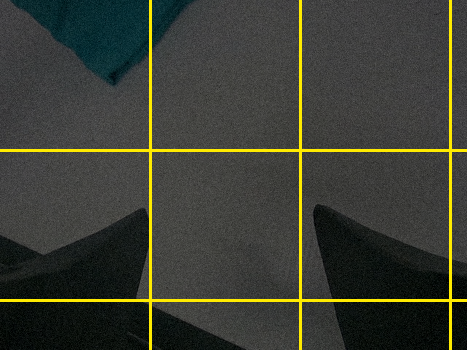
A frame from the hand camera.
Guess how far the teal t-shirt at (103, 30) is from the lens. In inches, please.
14.8 in
